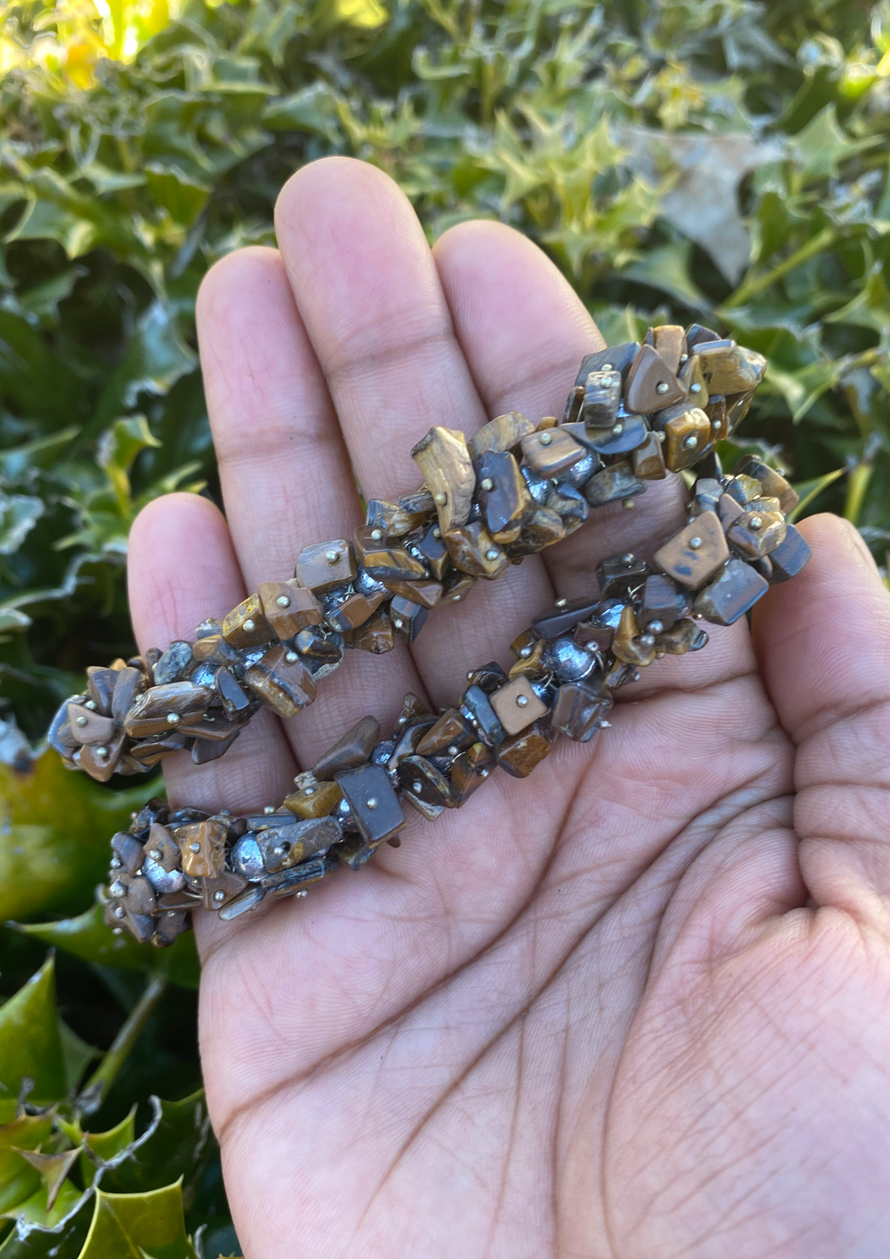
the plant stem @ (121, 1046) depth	21.1 cm
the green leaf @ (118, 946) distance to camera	21.2 cm
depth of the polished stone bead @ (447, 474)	19.1 cm
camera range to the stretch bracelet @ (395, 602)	19.9 cm
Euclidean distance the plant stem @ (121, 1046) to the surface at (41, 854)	3.4 cm
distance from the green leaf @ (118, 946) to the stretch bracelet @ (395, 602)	7.4 cm
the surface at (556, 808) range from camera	20.4 cm
